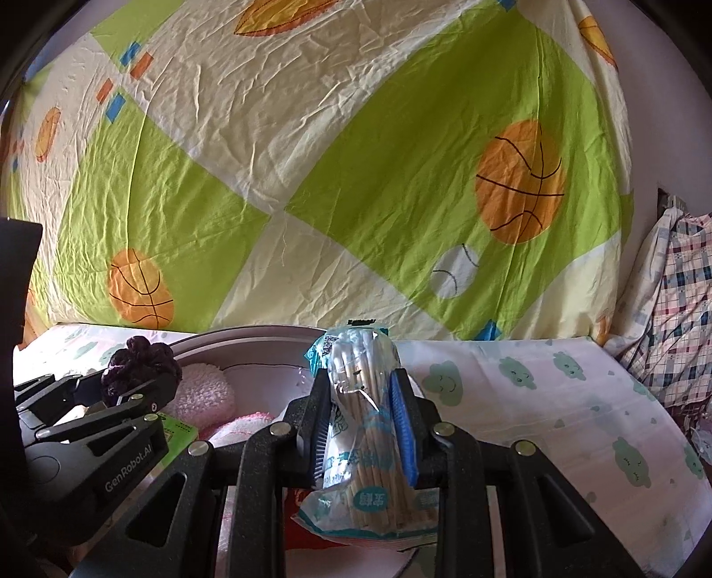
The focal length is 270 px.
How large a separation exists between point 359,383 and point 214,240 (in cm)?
27.3

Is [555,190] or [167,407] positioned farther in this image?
[555,190]

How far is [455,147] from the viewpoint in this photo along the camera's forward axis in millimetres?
262

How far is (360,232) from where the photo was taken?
0.31 m

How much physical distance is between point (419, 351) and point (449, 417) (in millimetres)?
111

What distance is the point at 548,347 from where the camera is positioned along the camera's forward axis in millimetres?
325

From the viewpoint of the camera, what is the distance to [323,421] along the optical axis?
9.1 cm

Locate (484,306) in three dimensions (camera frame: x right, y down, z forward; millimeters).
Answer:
(167, 1, 337)

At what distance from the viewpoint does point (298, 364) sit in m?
0.28

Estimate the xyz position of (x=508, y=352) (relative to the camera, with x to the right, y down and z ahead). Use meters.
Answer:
(0.199, 0.062, 0.321)

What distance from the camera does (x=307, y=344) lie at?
26.8 cm

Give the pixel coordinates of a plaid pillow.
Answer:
[676, 311]

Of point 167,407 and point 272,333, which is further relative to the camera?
point 272,333

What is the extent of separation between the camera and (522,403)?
0.773ft

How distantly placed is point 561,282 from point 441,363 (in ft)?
0.72

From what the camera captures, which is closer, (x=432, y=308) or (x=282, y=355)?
(x=282, y=355)

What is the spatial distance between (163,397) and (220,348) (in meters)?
0.12

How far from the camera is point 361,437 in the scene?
96 mm
